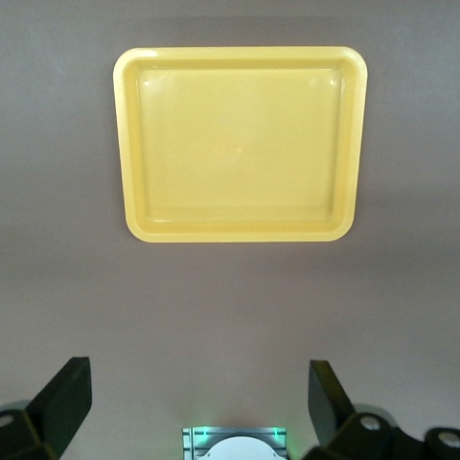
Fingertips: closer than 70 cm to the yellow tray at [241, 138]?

Yes.

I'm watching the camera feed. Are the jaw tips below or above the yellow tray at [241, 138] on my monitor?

Below.

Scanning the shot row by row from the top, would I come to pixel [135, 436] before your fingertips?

No.

